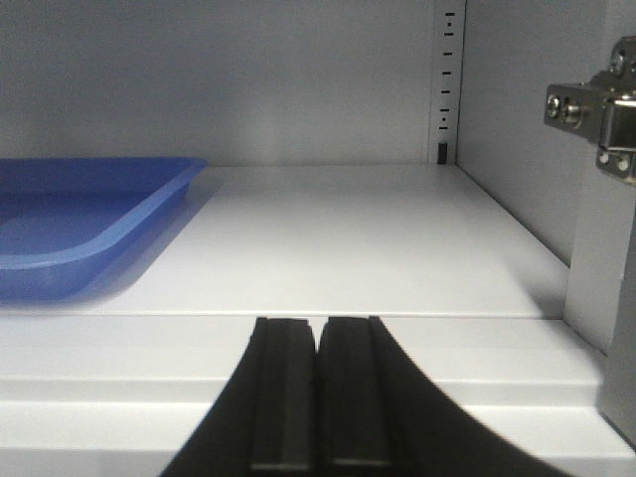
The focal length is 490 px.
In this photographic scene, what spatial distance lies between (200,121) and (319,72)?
14.8 cm

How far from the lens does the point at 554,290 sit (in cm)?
26.7

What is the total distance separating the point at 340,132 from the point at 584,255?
380 millimetres

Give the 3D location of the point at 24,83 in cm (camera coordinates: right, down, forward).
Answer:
(-33.2, -15.8, 56.3)

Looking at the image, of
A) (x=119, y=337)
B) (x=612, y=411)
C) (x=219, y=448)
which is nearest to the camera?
(x=219, y=448)

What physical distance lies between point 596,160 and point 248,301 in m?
0.172

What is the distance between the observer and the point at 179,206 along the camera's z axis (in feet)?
1.396

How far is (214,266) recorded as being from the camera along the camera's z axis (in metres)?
0.304

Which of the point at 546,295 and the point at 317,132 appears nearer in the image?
the point at 546,295

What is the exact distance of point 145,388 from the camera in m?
0.195

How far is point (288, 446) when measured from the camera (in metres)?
0.071

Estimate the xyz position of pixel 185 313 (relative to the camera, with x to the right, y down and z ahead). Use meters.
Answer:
(-0.066, 0.046, 0.249)

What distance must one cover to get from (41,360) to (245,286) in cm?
10.4

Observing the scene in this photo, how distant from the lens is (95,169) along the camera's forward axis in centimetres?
46.7

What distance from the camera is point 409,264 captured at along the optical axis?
30.1cm

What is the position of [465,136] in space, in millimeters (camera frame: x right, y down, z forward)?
(158, -92, 526)

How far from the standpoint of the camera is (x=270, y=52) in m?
0.544

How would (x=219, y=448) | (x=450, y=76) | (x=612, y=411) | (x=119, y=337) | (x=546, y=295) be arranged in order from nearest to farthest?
(x=219, y=448) → (x=612, y=411) → (x=119, y=337) → (x=546, y=295) → (x=450, y=76)

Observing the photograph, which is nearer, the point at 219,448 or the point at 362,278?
the point at 219,448

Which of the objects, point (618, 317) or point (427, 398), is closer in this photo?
point (427, 398)

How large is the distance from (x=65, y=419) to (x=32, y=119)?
49.8 centimetres

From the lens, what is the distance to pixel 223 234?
0.360 meters

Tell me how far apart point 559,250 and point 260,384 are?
278mm
